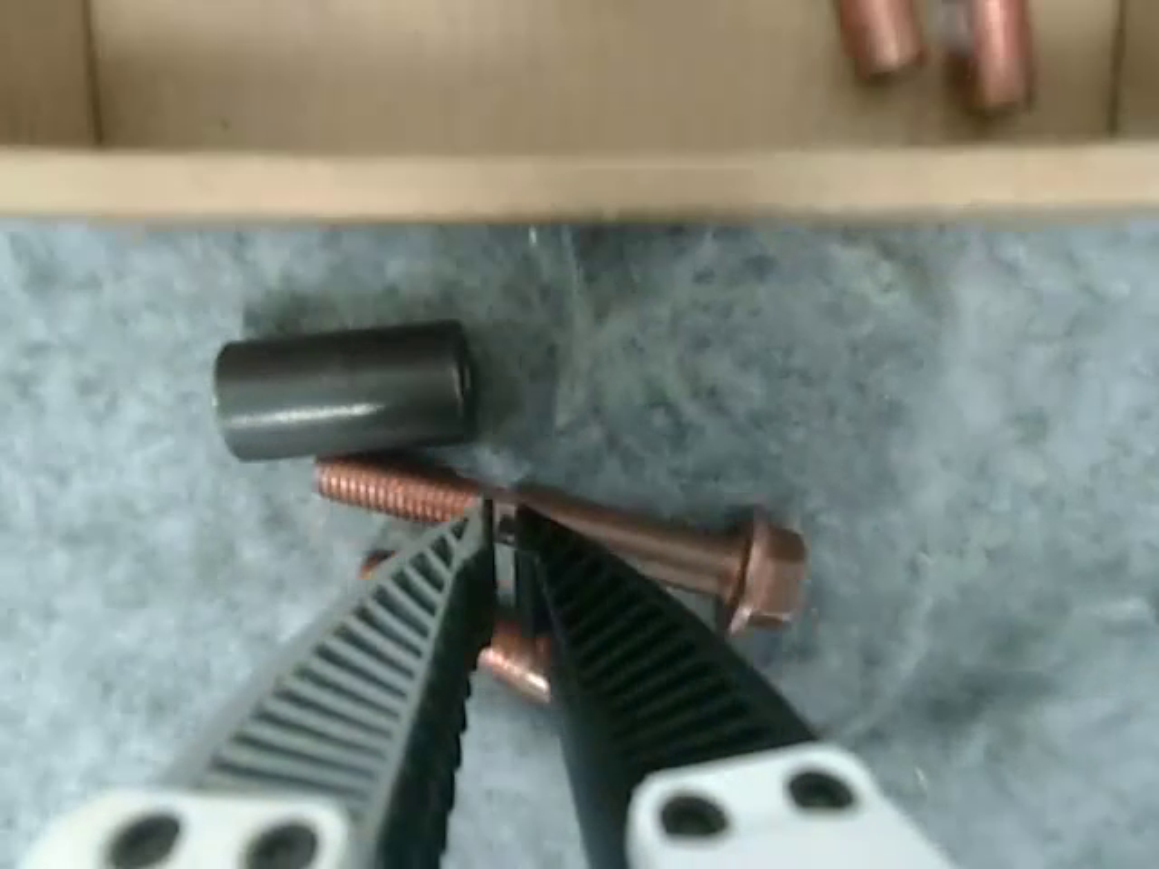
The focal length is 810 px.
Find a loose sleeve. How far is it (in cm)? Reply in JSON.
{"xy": [343, 388], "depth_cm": 12.5}
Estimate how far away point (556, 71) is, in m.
0.13
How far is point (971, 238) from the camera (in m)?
0.13
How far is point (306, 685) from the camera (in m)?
0.09
